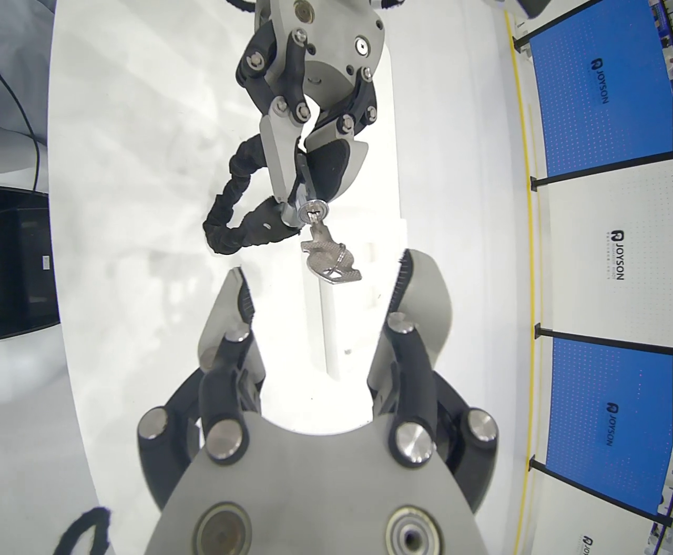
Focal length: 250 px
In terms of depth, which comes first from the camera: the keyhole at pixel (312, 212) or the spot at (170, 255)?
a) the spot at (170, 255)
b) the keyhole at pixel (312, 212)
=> b) the keyhole at pixel (312, 212)
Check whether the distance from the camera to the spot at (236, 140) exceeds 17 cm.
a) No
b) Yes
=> b) Yes
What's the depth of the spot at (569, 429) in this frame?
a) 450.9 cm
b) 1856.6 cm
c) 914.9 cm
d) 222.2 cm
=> d) 222.2 cm
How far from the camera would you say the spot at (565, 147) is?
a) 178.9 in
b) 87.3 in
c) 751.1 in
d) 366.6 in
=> b) 87.3 in
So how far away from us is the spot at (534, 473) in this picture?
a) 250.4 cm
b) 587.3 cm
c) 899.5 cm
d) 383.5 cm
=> a) 250.4 cm
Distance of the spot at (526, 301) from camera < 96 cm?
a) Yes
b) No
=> b) No
